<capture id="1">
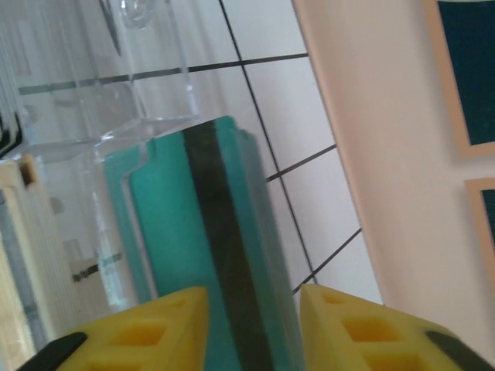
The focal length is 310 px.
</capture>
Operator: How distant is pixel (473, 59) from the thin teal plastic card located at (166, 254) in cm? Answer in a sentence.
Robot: They're about 29.1 centimeters apart.
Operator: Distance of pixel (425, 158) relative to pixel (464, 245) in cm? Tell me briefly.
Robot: Looks like 9.5 centimeters.
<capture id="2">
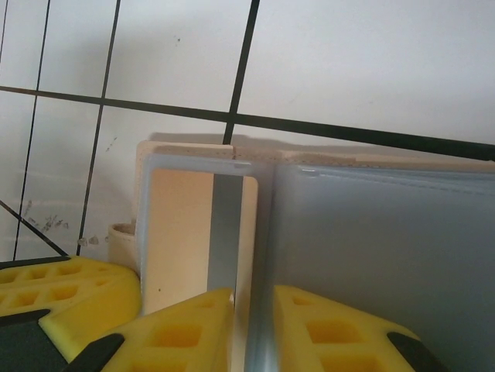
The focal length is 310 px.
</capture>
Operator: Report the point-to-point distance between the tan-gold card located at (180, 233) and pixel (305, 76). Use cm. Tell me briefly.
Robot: Around 7.2 centimeters.
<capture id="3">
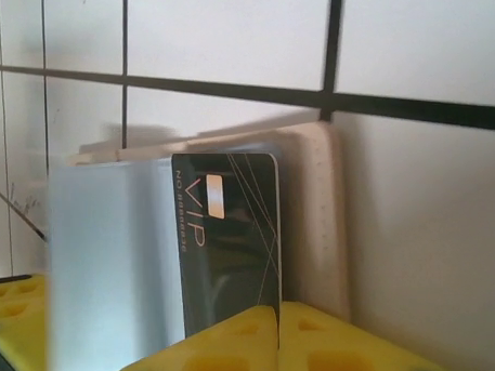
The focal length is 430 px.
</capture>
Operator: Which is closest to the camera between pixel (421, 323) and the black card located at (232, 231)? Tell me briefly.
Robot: Looks like pixel (421, 323).
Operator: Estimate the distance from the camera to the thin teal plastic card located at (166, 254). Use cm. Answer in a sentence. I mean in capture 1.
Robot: The depth is 9.9 centimeters.
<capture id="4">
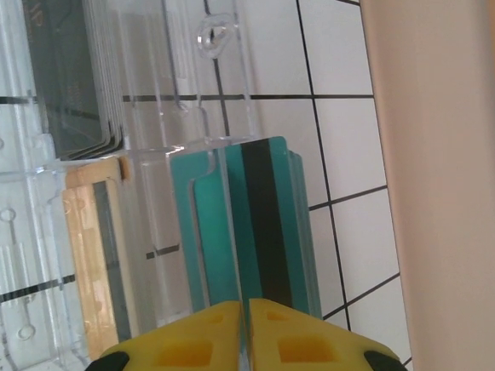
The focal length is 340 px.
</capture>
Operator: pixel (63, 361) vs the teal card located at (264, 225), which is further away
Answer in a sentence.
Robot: The farther one is pixel (63, 361).
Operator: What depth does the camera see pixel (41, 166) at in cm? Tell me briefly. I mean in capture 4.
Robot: Estimated at 17.8 centimeters.
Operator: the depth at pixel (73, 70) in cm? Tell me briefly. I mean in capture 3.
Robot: Estimated at 20.5 centimeters.
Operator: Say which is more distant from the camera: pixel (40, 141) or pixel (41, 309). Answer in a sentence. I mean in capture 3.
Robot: My answer is pixel (40, 141).
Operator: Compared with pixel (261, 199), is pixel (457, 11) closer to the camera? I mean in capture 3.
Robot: Yes
